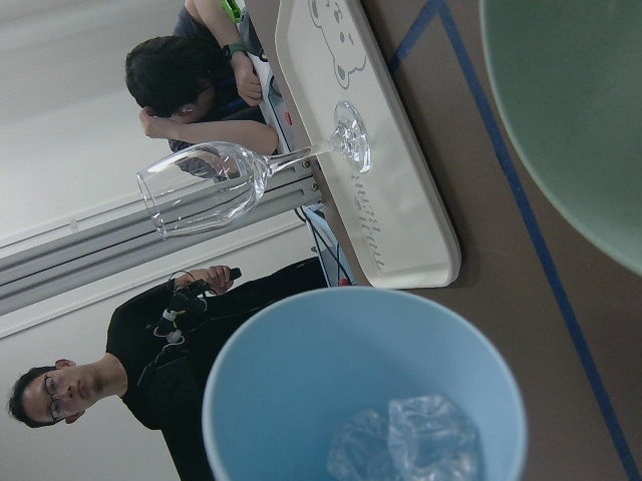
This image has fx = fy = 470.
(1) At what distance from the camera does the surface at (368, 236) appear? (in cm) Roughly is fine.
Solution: 51
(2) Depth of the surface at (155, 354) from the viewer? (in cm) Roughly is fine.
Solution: 119
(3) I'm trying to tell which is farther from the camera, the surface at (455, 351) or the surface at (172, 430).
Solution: surface at (172, 430)
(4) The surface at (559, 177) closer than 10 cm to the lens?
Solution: No
